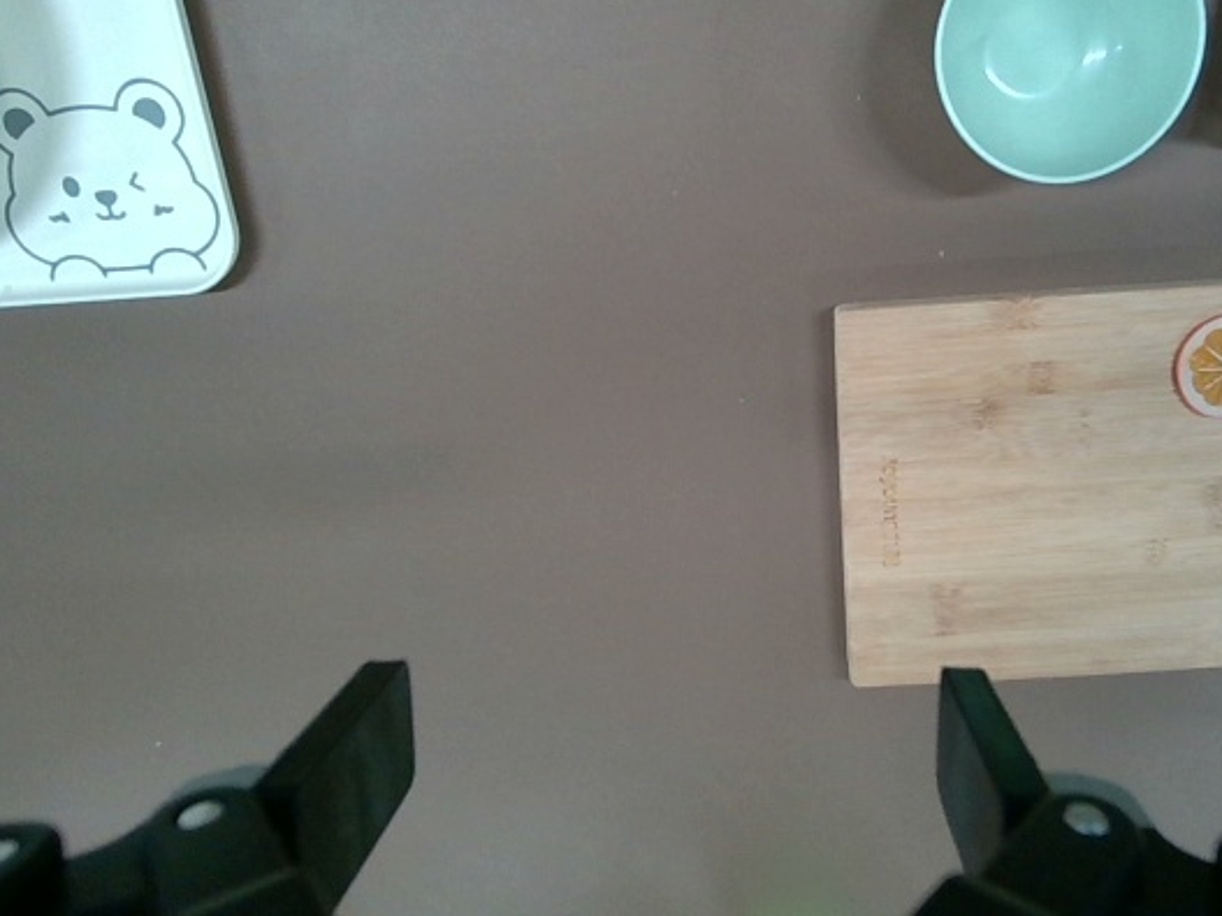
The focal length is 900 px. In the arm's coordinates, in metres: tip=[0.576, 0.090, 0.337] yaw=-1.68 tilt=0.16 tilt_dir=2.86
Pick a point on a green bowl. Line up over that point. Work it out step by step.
Green bowl: pixel (1070, 38)
Spot straight below the gripper: (734, 304)
Offset right in the image: about 0.166 m
Offset up in the image: about 0.136 m
Image right, in the arm's axes = (cos(yaw), sin(yaw)) = (cos(-1.68), sin(-1.68)) = (-0.109, -0.994)
Image up, in the arm's axes = (-sin(yaw), cos(yaw)) = (0.994, -0.109)
Move = offset right * image right + offset up * image up = 0.166 * (-0.109, -0.994) + 0.136 * (0.994, -0.109) = (0.117, -0.180) m
New position = tip + move = (0.576, 0.090) + (0.117, -0.180) = (0.693, -0.090) m
Length of the move = sqrt(0.117^2 + (-0.180)^2) = 0.215 m
Lined up before moving (within 0.02 m)? 0.215 >= 0.02, so no
